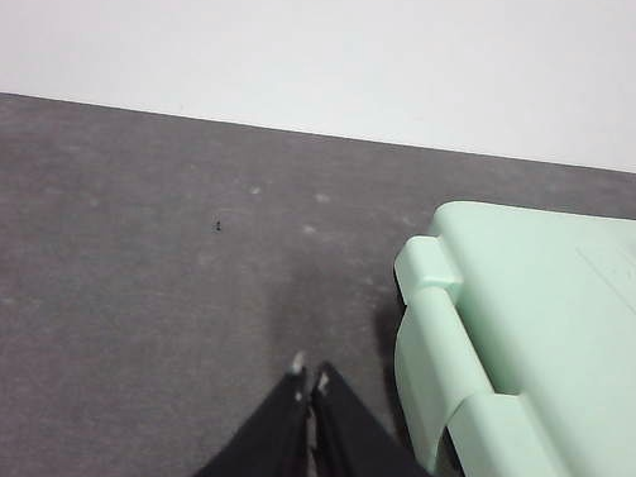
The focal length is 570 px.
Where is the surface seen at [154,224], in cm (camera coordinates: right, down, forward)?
(-12.7, -1.1, 44.7)

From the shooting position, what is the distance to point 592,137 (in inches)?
29.29

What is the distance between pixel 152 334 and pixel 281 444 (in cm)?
26.4

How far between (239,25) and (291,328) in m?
0.418

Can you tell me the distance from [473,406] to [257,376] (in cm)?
14.0

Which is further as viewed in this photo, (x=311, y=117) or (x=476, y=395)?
(x=311, y=117)

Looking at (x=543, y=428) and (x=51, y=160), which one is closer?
(x=543, y=428)

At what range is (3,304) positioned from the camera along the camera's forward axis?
33.4cm

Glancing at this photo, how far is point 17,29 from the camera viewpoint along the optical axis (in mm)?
632

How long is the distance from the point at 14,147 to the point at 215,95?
0.773 ft

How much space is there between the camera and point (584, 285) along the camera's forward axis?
281 millimetres

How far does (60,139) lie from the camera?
56.9 centimetres

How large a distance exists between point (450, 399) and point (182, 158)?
0.424m

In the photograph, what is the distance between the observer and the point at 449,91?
0.702 metres

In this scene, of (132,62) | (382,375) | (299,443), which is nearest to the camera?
(299,443)

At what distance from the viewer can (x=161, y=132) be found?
634 millimetres

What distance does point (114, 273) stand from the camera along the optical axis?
1.245ft

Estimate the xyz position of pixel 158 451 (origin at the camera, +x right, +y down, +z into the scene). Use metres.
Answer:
(-0.073, 0.097, 0.262)

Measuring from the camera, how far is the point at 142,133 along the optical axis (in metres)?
0.621

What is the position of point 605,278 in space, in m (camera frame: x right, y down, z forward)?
(0.143, 0.020, 0.289)

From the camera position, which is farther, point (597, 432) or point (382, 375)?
point (382, 375)

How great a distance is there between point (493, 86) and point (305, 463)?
671mm

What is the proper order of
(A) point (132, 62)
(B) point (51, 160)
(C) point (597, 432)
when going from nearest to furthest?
1. (C) point (597, 432)
2. (B) point (51, 160)
3. (A) point (132, 62)
